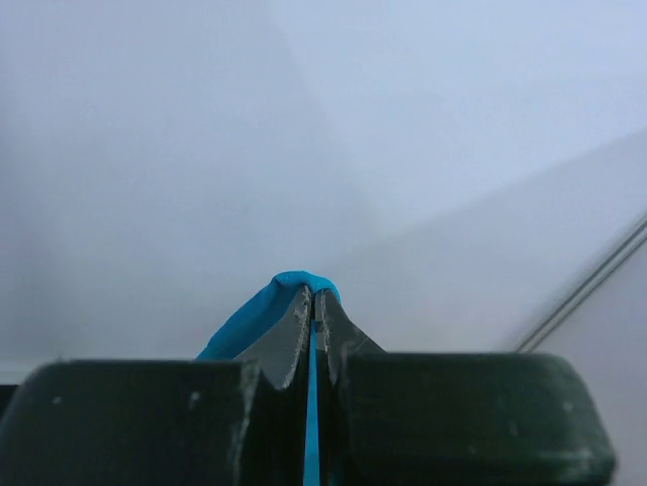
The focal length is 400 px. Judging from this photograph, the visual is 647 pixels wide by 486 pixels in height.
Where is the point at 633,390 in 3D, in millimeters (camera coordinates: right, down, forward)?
(638, 303, 808)

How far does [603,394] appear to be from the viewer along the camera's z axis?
0.852 metres

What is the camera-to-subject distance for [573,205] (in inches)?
29.41

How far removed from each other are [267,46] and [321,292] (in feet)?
1.310

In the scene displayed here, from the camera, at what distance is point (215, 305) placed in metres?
0.666

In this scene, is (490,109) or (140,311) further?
(140,311)

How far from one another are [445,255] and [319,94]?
394 mm

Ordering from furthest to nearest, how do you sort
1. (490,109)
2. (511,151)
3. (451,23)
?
(511,151) → (490,109) → (451,23)

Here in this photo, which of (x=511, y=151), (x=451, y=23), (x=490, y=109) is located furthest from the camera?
(x=511, y=151)

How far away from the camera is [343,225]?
63.6 cm

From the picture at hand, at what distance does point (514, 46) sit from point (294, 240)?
408mm

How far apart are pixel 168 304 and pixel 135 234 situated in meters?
0.142

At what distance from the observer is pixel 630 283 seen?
0.847 metres

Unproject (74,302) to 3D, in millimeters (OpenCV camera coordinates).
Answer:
(-373, 90, 591)

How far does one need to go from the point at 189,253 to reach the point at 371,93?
344 mm

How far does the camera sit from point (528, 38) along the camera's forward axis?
0.517 m

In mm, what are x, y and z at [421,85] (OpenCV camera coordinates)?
(130, -208, 526)

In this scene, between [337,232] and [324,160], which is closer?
[324,160]

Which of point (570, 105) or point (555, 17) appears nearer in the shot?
point (555, 17)

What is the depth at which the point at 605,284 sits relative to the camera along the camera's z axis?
0.889m

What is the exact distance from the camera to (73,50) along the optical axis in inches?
15.99

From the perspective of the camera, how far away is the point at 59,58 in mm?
407

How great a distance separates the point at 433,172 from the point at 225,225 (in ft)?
1.072
